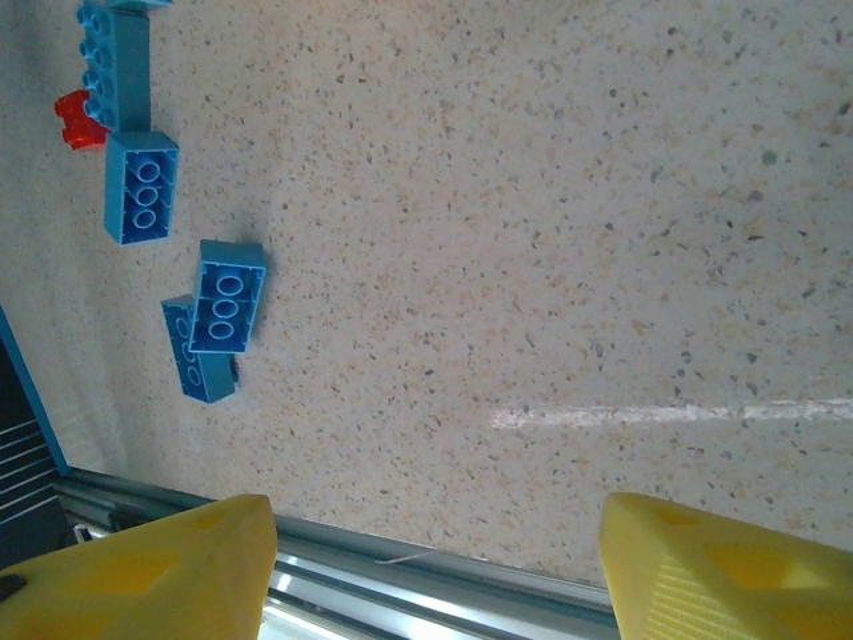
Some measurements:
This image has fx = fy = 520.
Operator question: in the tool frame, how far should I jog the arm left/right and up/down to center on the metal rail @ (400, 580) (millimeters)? 18 left, 194 down
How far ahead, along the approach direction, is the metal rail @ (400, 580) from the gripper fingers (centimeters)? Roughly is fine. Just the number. 14
